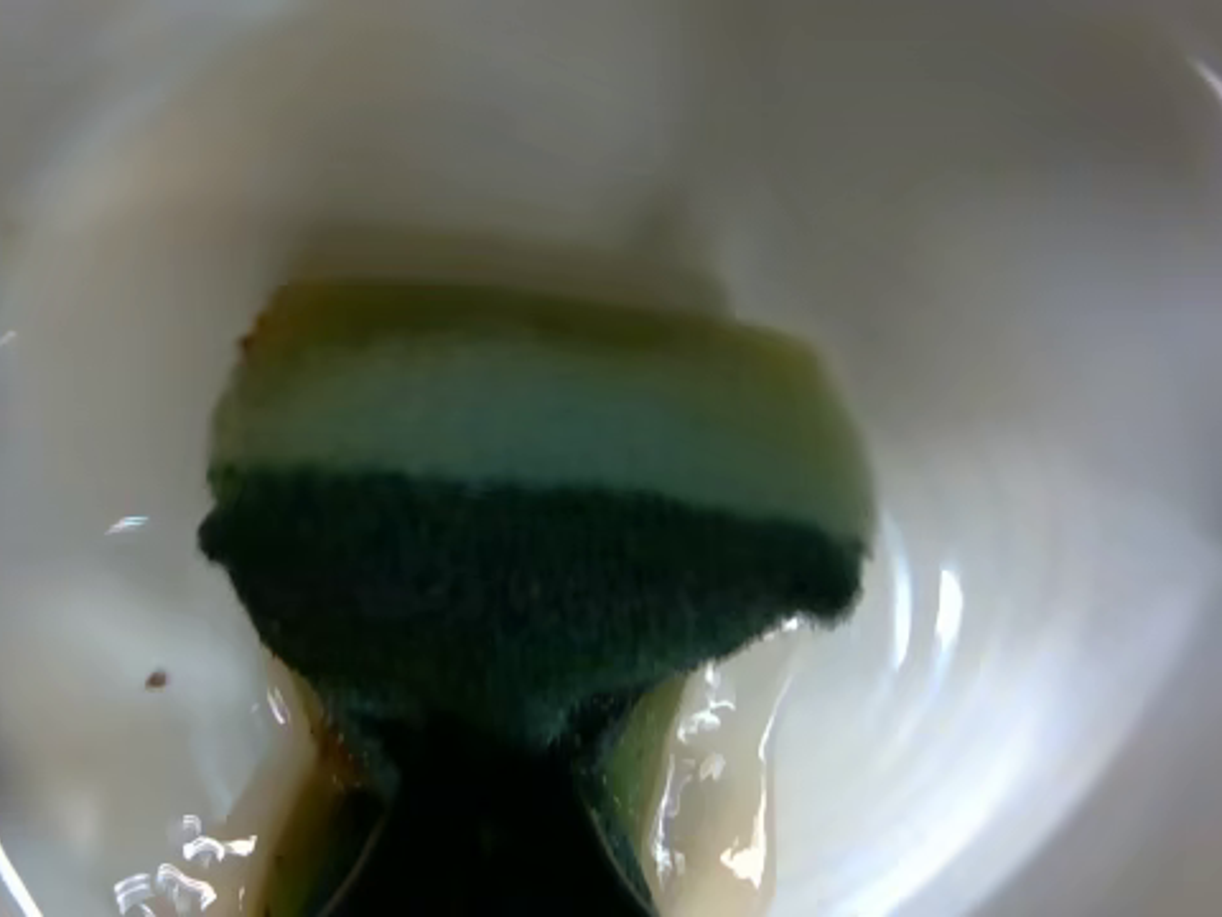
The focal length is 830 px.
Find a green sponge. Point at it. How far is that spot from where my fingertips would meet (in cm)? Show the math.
Where the fingertips would meet: at (484, 752), depth ≈ 9.5 cm
Green sponge: at (538, 482), depth ≈ 8.5 cm
Ahead = object depth − fingertip depth = 8.5 − 9.5 = -1.0 cm
Right of the fingertips ≈ 0.6 cm
Down from the fingertips ≈ -3.1 cm
Distance = √(ahead² + right² + down²) = √((-1.0)² + 0.6² + (-3.1)²) = 3.3 cm
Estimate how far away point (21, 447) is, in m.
0.091
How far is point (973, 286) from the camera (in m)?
0.099
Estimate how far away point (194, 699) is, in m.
0.099
